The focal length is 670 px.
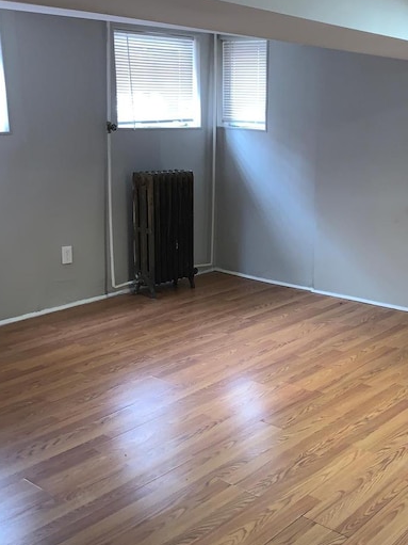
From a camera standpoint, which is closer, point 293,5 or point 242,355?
point 293,5

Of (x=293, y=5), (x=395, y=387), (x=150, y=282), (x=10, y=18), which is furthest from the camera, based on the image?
(x=150, y=282)

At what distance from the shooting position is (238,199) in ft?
18.0

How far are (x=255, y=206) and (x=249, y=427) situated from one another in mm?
2669

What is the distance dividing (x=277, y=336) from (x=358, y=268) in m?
1.03

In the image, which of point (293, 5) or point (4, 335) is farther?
point (4, 335)

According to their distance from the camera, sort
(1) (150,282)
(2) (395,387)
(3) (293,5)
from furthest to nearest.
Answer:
1. (1) (150,282)
2. (2) (395,387)
3. (3) (293,5)

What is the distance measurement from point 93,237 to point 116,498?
2.65m

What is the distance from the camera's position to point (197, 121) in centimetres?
544

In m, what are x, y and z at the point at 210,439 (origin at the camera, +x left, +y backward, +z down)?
(-0.03, -2.92, 0.73)

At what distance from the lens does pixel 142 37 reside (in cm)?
493

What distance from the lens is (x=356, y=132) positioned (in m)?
4.66

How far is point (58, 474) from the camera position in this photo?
267 cm

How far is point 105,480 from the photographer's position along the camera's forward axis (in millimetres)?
2618

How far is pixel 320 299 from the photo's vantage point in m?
4.98

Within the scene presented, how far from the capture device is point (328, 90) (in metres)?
4.75

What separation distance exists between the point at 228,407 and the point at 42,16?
2.74 meters

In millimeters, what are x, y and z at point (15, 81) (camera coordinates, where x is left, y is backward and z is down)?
(1163, -4247, -1179)

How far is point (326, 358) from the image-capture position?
12.6 ft

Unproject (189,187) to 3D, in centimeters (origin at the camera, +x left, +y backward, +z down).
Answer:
(11, -515, -65)

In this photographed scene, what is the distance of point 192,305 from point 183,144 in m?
1.34

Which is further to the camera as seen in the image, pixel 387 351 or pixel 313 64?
pixel 313 64

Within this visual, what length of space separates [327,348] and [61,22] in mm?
2678
